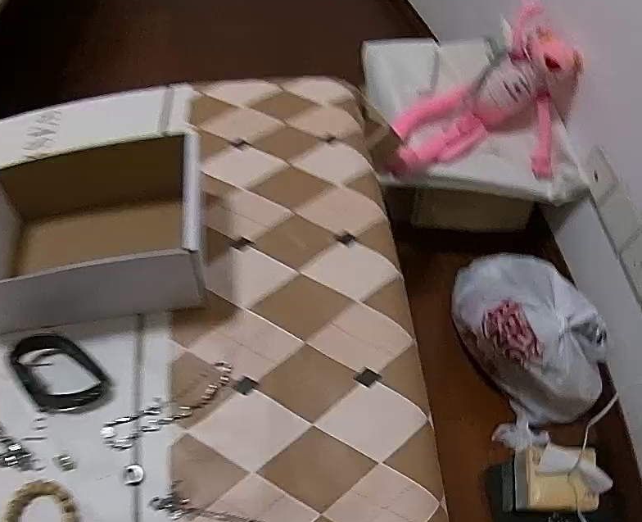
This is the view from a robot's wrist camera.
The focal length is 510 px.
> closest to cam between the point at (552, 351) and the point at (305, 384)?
The point at (305, 384).
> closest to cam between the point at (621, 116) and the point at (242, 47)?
The point at (621, 116).
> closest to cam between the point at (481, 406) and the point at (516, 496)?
The point at (516, 496).
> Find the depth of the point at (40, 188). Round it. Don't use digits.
Fifteen inches.
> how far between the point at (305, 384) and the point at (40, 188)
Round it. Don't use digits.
Eleven inches.
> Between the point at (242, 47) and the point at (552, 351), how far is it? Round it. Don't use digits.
Forty-six inches.
